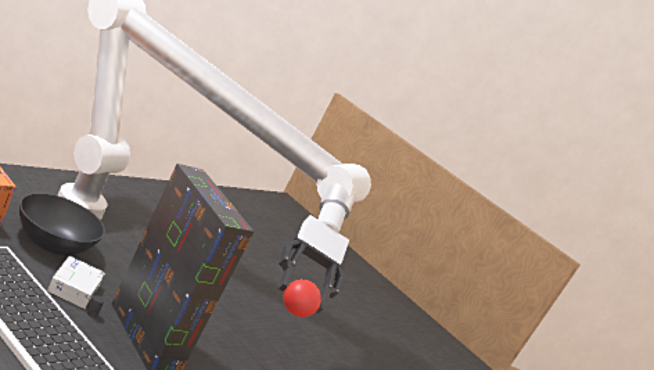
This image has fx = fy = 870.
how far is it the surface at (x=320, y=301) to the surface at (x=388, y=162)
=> 0.80 m
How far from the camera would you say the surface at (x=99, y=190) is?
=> 1.67 m
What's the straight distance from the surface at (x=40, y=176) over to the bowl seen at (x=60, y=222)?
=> 0.22 m
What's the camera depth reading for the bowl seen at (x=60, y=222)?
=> 1.58 m
